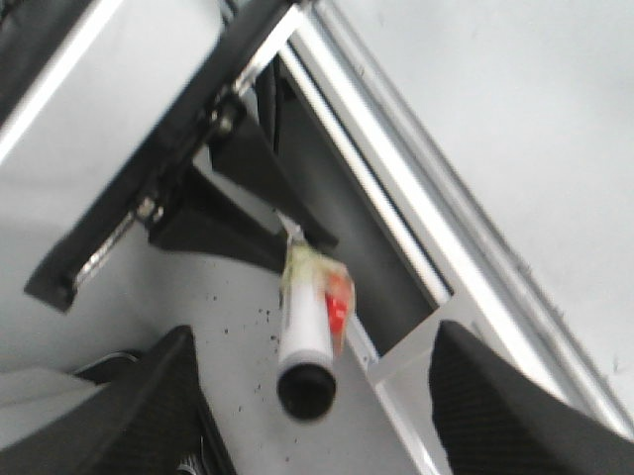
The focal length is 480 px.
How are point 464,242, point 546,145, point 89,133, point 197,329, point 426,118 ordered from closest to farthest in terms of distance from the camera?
1. point 89,133
2. point 546,145
3. point 426,118
4. point 464,242
5. point 197,329

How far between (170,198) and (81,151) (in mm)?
79

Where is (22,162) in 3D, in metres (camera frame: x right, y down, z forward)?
(-0.057, -0.012, 0.094)

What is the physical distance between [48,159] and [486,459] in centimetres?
10.0

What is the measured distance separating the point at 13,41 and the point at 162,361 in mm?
65

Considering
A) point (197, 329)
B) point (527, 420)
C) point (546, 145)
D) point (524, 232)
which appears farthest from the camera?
point (197, 329)

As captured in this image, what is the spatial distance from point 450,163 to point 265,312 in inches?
35.07

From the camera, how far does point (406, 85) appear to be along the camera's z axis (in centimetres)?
26.9

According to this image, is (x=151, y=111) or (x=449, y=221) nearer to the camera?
(x=151, y=111)

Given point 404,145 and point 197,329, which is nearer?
point 404,145

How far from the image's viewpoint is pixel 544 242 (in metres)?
0.222

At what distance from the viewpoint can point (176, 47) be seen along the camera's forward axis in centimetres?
10.0

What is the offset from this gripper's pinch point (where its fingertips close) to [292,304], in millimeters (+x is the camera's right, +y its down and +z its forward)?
(-9, -8, 31)

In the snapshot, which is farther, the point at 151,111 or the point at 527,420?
the point at 151,111

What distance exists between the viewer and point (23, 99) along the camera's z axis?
9.0 cm

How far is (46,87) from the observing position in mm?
90

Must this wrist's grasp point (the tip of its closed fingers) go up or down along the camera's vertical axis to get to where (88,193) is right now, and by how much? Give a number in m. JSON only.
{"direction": "up", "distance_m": 0.039}

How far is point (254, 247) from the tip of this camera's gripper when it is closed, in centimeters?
9.2

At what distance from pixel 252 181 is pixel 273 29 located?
0.181ft

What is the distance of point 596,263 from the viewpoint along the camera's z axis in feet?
0.651

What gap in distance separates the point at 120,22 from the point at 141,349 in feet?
3.417

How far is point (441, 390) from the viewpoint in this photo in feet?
0.353

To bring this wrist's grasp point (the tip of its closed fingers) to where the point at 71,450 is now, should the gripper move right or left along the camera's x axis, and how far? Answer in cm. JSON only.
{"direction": "left", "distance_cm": 3.4}

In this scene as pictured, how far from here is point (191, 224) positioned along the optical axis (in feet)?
0.606

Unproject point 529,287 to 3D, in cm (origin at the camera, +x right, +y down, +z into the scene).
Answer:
(10.5, 3.0, 24.4)

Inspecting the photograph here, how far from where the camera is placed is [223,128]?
0.557ft

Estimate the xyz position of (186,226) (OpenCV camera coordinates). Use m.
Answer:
(-0.051, 0.000, 0.184)
